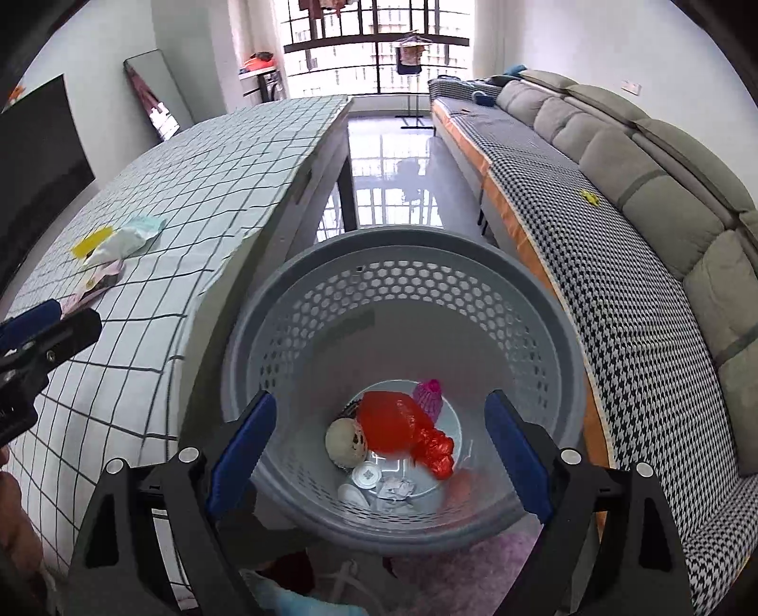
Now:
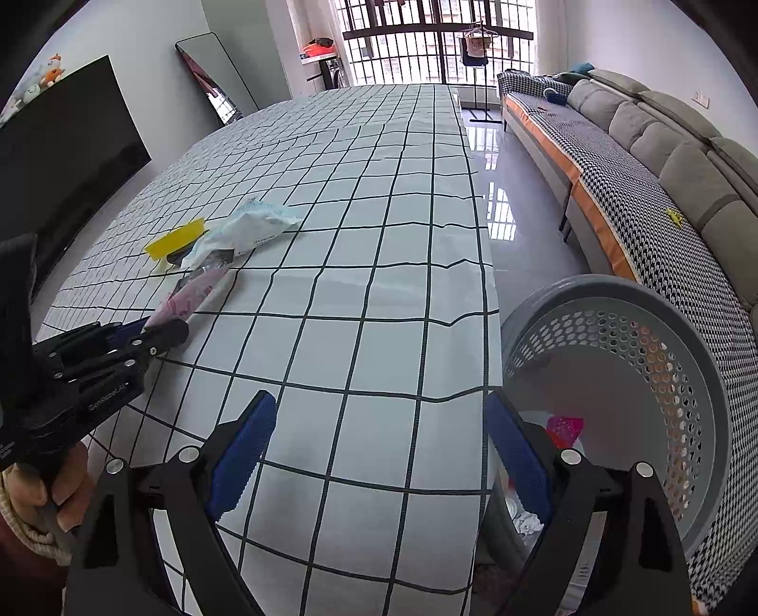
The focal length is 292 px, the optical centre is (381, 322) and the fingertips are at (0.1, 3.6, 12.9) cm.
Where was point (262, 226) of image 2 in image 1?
[132, 238]
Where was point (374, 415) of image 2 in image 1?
[158, 329]
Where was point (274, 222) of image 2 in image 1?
[138, 236]
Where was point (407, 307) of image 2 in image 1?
[198, 264]
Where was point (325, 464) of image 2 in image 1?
[129, 361]
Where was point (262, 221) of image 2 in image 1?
[132, 235]
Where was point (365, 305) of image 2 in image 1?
[177, 267]
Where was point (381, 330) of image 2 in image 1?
[178, 281]
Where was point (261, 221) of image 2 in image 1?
[131, 235]
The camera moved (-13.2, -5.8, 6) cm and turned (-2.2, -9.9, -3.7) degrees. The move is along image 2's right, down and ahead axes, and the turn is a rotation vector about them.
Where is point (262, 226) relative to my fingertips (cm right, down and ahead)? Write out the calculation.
Same point in image 1: (132, 238)
Lens distortion: too large to triangulate
Estimated depth ≈ 22.0 cm
Right of the camera ≈ -10.0 cm
Down from the camera ≈ -8.1 cm
Offset = (right, down, depth) - fingertips = (-10.0, -8.1, 22.0) - (0.1, 3.6, 12.9) = (-10.1, -11.7, 9.1) cm
Would closing now pinch that exact spot? no
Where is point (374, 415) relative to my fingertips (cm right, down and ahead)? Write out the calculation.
Same point in image 1: (158, 329)
Lens distortion: too large to triangulate
Estimated depth ≈ 14.0 cm
Right of the camera ≈ -0.4 cm
Down from the camera ≈ 4.6 cm
Offset = (right, down, depth) - fingertips = (-0.4, 4.6, 14.0) - (0.1, 3.6, 12.9) = (-0.5, 1.0, 1.1) cm
Would closing now pinch that exact spot? maybe
